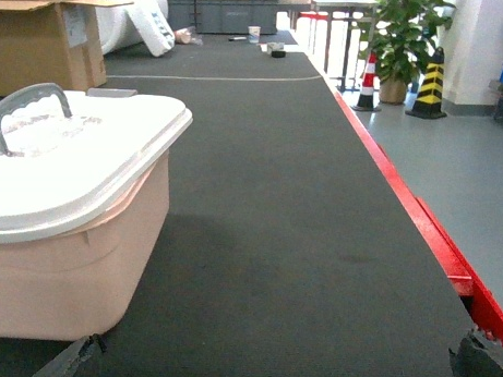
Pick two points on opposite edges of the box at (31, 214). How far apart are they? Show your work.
Real size ≈ 23.9 cm
Edges: (25, 336), (38, 86)
Size in the image = √((38 - 25)² + (336 - 86)²) = 250 px
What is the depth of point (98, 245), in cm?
35.1
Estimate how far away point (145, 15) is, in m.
1.981
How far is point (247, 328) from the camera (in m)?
0.440
